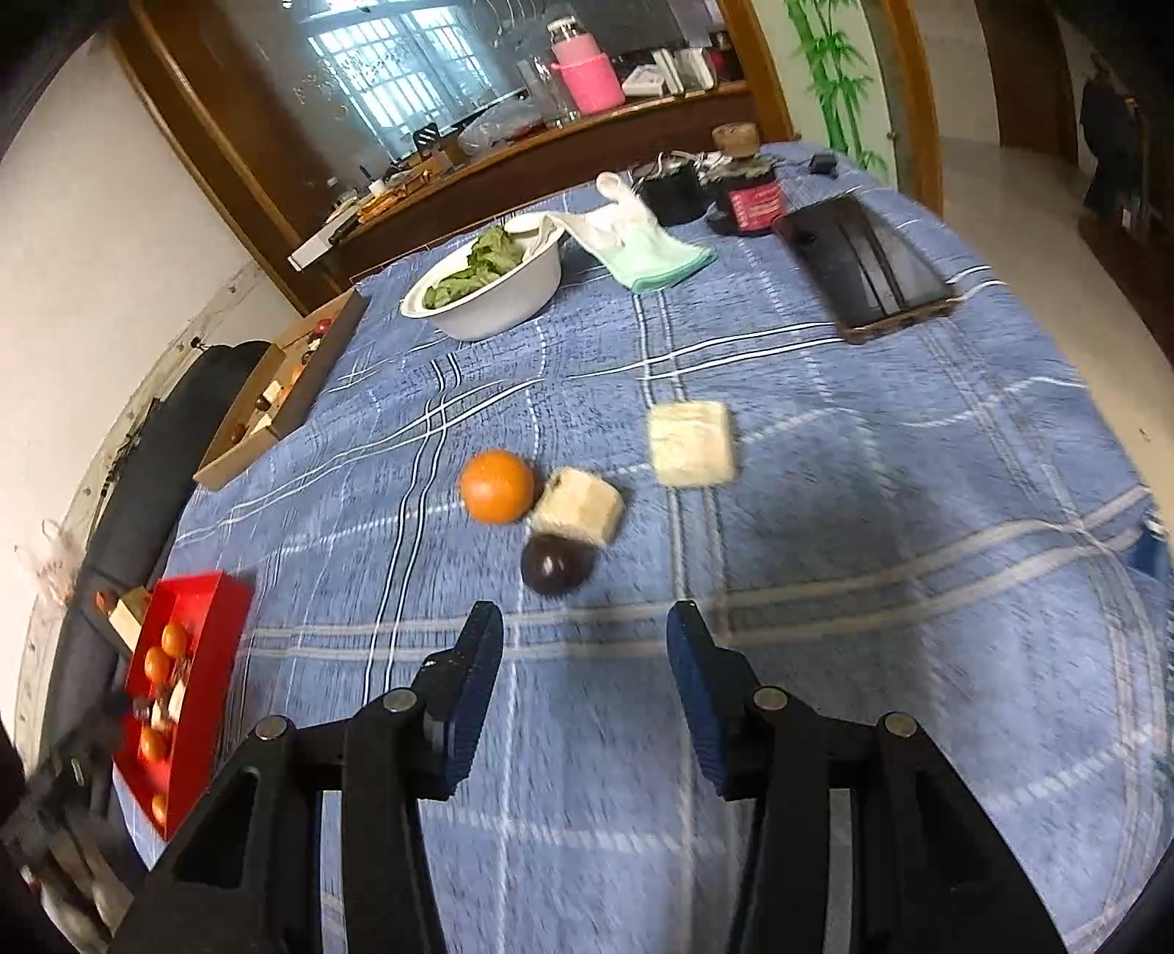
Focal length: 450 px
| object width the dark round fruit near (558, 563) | 0.028 m |
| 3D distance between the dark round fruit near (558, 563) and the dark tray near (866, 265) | 0.238 m |
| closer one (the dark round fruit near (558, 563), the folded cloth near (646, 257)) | The dark round fruit |
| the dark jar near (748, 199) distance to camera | 0.264 m |
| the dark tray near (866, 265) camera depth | 0.200 m |
